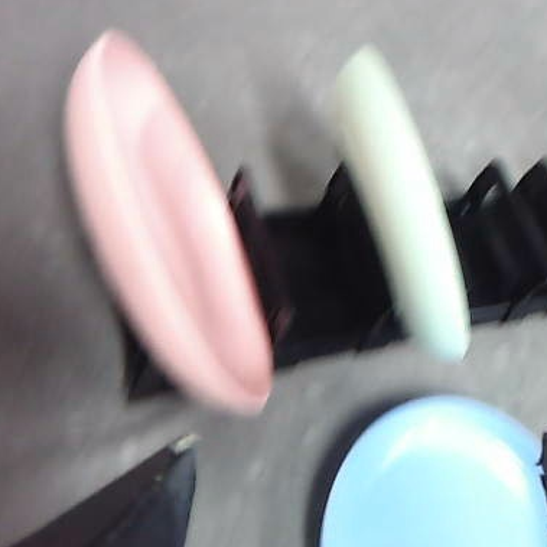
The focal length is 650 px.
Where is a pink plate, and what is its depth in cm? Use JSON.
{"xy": [168, 195], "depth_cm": 40.4}
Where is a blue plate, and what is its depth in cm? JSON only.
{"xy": [438, 544], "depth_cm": 43.1}
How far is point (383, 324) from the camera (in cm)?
43.7
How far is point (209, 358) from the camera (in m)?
0.289
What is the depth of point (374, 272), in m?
0.421
